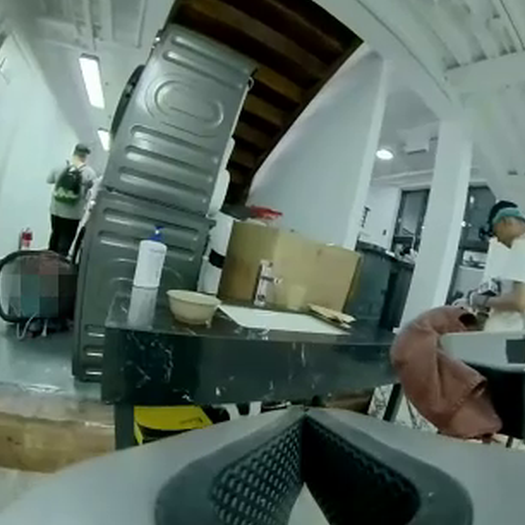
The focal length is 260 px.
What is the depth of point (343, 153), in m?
1.717
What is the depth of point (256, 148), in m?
2.407
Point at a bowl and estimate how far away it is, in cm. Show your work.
Position in the image: (194, 304)
Edges: (168, 307), (220, 307)
Apparent size = 220 - 168 = 52 px
Actual size ≈ 10.7 cm
Distance = focal length · actual size / apparent size = 260 · 10.7 / 52 = 53.5 cm
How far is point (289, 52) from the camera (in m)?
1.566
